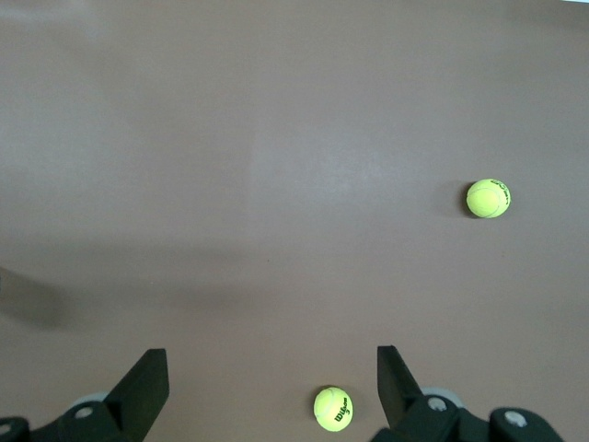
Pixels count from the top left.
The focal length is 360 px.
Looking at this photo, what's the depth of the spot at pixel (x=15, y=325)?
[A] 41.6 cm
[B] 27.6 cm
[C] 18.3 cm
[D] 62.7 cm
D
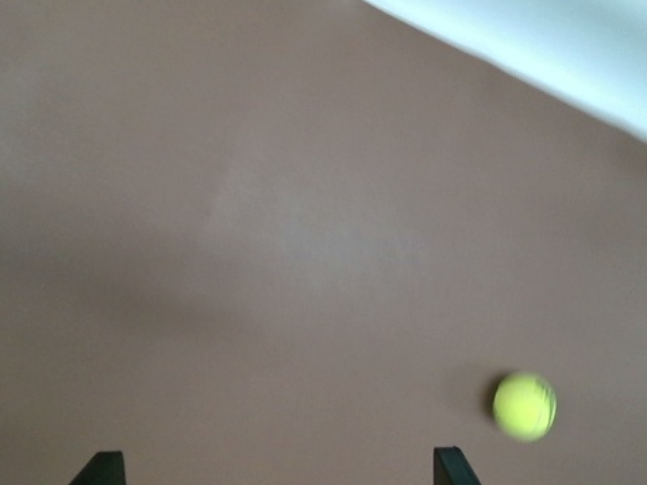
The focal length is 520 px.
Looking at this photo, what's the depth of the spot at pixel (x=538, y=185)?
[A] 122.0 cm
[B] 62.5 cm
B
